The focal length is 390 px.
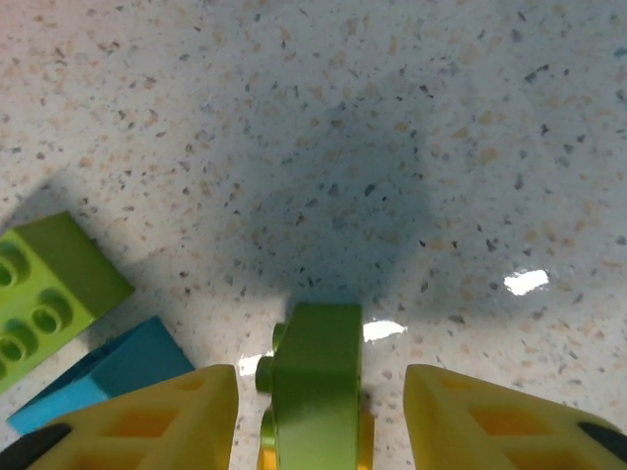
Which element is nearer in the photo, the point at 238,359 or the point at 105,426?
the point at 105,426

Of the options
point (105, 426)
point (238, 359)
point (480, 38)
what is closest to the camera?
point (105, 426)

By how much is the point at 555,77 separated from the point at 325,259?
0.070 meters

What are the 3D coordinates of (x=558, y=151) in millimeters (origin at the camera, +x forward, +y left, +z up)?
(91, -58, 20)

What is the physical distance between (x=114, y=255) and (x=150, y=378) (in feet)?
0.126

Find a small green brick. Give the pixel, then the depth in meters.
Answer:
[315,344], 0.091 meters

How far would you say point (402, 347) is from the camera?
0.111m

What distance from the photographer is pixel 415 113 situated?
9.4cm

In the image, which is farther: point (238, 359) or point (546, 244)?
point (238, 359)

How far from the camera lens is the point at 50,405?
97 millimetres

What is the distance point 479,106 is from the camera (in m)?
0.091

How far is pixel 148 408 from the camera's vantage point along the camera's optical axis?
7.0cm

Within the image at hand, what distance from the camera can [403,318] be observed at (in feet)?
0.357

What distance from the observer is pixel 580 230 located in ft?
0.313

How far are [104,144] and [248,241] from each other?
4.8 cm

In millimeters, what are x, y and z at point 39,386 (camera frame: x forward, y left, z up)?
(137, 98, -54)

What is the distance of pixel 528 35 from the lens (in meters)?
0.086
